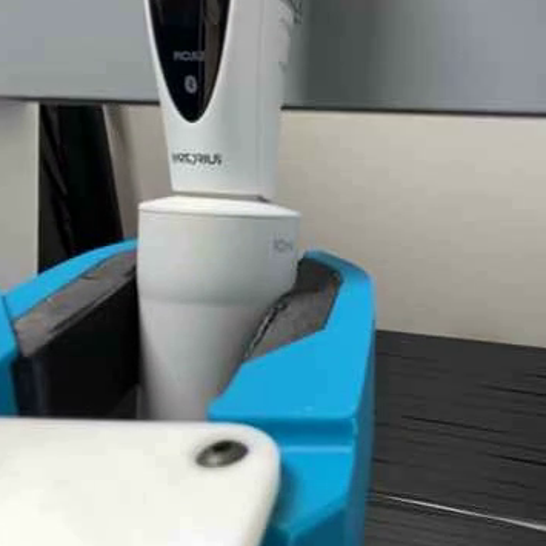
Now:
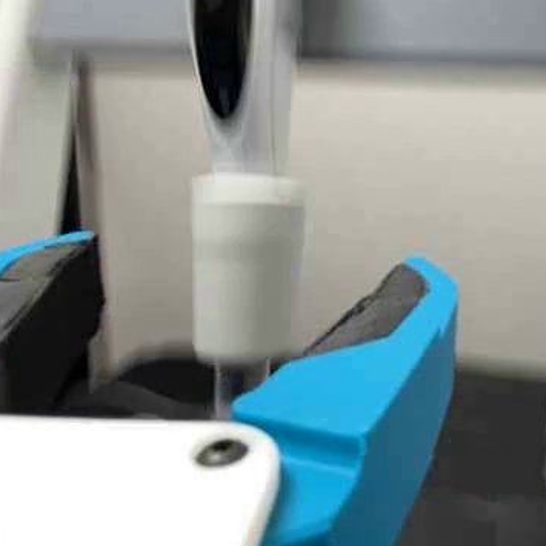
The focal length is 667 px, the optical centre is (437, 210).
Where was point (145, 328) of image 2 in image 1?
hidden
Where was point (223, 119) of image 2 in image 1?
moved
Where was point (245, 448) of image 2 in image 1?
on the gripper
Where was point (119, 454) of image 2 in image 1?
on the gripper
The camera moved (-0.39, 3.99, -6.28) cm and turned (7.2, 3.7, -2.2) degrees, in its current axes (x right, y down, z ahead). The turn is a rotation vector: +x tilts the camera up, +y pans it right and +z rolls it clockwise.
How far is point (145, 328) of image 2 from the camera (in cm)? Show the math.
In image 1: hidden, so can't triangulate
Estimated depth ≈ 111.4 cm
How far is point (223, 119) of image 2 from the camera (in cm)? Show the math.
In image 1: it moved, so can't triangulate
Estimated depth ≈ 22.6 cm
